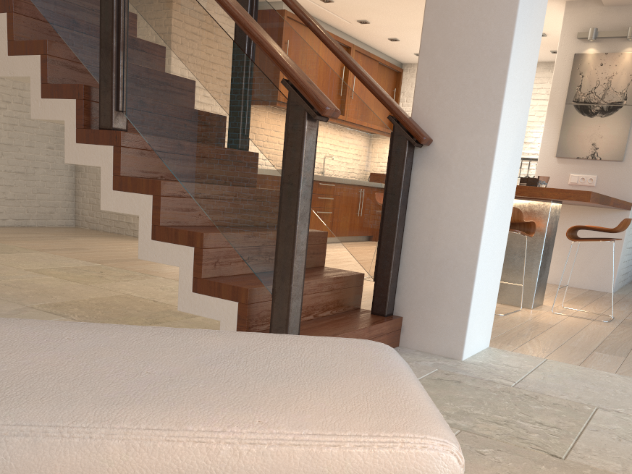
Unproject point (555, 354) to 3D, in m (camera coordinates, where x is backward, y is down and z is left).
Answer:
(-3.44, 0.64, -1.33)

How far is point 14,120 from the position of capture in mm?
7309

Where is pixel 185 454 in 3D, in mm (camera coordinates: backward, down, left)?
(-684, 244, 148)

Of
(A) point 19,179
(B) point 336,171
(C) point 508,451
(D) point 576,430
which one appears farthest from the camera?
(A) point 19,179

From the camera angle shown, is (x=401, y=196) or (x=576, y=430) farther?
(x=401, y=196)

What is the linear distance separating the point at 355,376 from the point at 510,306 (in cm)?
439

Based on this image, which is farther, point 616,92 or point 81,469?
point 616,92

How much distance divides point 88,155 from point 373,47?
749 centimetres

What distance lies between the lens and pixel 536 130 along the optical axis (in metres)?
9.66

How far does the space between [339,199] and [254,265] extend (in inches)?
37.3

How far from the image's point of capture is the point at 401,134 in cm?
316

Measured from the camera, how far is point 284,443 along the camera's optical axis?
707 mm

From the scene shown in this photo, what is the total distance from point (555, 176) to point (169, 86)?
16.9 ft

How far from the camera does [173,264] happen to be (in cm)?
274

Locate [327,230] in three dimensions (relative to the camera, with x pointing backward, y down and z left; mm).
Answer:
(-9076, -80, -164)

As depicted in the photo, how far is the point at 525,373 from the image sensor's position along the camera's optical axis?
2953mm

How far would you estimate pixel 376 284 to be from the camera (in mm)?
3234

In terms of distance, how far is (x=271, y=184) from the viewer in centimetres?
252

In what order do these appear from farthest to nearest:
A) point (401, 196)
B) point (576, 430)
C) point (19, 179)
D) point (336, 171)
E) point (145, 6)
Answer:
point (19, 179) → point (336, 171) → point (401, 196) → point (145, 6) → point (576, 430)

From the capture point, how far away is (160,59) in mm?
2804

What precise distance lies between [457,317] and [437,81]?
44.3 inches

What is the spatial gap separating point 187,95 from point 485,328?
6.16 ft
